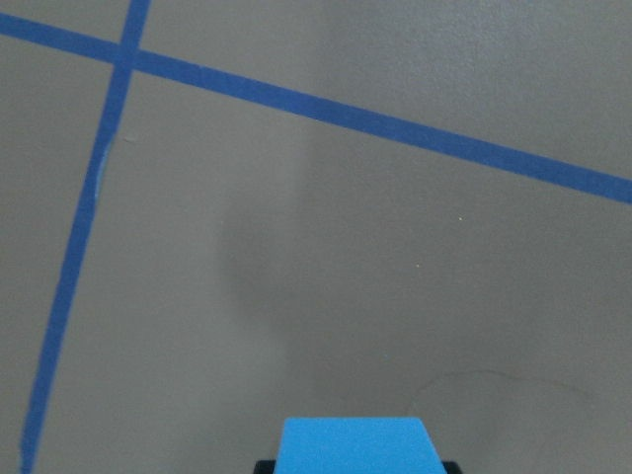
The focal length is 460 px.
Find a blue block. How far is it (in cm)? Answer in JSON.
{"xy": [317, 444], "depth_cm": 14.0}
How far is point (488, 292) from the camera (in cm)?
20.9
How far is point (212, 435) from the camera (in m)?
0.22
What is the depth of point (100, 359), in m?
0.23
